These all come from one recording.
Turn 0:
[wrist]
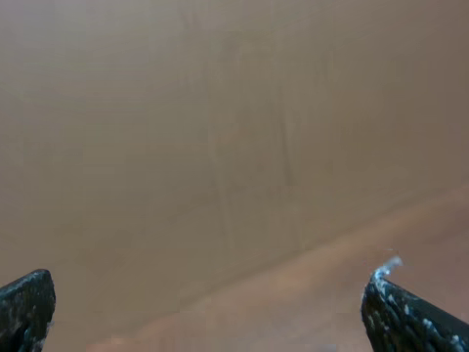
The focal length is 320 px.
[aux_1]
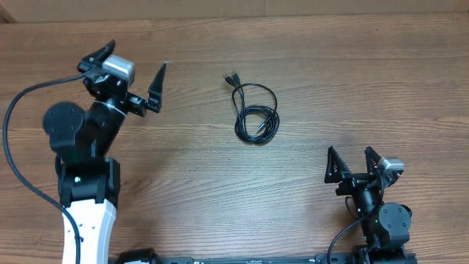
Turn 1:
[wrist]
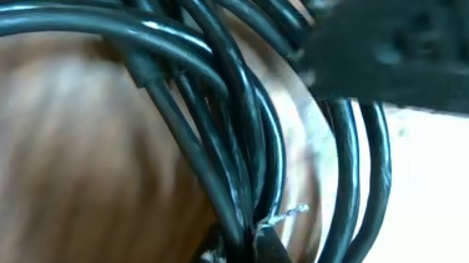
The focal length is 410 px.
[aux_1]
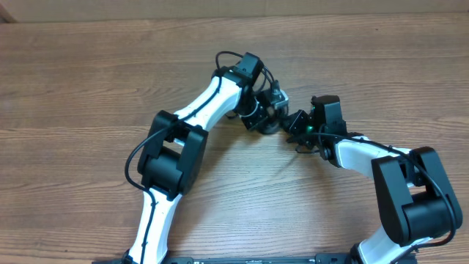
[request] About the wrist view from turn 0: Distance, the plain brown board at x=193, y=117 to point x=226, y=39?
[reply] roughly 12.6 cm
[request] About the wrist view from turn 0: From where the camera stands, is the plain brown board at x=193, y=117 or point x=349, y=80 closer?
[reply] The plain brown board at x=193, y=117 is the nearer one.
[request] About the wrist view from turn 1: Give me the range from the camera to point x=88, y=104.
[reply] Roughly 9.7 cm from the viewpoint.
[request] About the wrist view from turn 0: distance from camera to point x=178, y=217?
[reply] Around 52.6 cm.
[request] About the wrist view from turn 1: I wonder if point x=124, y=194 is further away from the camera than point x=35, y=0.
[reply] yes
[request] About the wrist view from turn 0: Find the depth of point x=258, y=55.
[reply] Close to 50.2 cm.
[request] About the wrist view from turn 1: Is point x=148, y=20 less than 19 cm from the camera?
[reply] yes
